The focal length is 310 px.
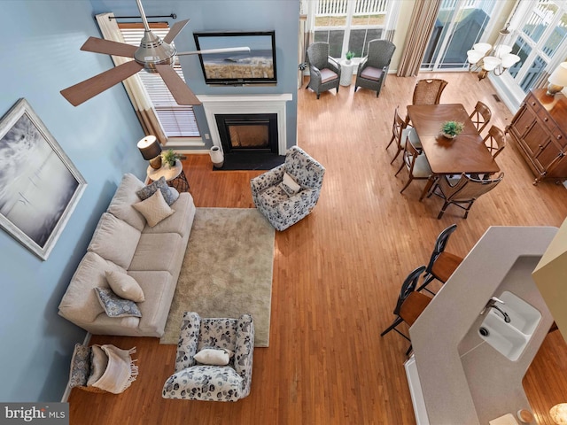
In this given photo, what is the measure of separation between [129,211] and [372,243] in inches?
132

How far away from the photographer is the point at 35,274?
3062 millimetres

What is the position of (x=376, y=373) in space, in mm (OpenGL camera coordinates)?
(1013, -1760, -3377)

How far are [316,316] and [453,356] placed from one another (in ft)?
5.43

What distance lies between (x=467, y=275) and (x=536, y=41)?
5.80 meters

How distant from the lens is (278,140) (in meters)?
5.43

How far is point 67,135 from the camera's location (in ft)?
11.8

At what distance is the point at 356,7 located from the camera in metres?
6.37

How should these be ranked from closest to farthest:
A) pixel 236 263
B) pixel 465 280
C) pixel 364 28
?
1. pixel 465 280
2. pixel 236 263
3. pixel 364 28

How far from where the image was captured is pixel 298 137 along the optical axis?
5.98 meters

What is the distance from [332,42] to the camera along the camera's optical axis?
23.0ft

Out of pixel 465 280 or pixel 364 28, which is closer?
pixel 465 280

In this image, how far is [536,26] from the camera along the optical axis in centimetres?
587

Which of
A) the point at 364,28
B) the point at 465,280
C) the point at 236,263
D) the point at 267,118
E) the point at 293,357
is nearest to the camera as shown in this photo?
the point at 465,280

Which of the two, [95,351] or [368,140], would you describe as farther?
[368,140]

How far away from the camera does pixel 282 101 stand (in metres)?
4.76

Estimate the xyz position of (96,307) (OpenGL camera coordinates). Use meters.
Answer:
(-2.01, -1.02, -3.31)

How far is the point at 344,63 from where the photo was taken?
269 inches

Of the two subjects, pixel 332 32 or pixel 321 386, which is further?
pixel 332 32

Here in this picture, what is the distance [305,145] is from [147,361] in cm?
425

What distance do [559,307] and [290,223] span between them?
11.3ft

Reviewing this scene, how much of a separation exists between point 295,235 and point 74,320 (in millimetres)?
2839

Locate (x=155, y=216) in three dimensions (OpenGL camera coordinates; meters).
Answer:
(-1.72, -0.05, -4.16)
